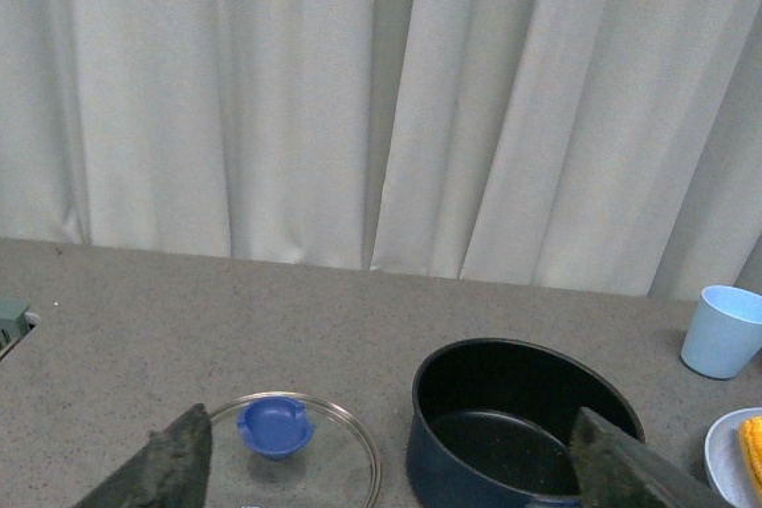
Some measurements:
**Question:** What's the along-axis gap between the gripper tips and the pot near (498, 403) in centimetres? Format: JSON
**Answer:** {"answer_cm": 31.3}

**Question:** What's the along-axis gap between the gripper tips and the lid near (294, 474) in centimetres? Format: JSON
**Answer:** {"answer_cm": 23.7}

**Question:** How do I reposition the tool tip sideways and up or down so it's aimed at the lid near (294, 474) in centimetres? Format: JSON Count right and up as positive.
**Answer:** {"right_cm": -4.5, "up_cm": -25.4}

